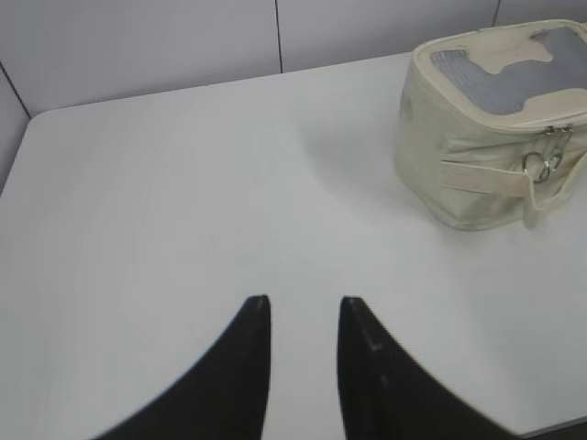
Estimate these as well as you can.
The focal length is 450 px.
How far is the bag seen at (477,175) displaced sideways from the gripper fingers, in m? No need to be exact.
right: 0.16 meters
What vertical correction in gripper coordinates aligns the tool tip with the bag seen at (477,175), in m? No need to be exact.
down: 0.05 meters
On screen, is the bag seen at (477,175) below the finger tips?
no
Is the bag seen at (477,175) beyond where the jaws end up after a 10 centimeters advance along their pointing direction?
yes
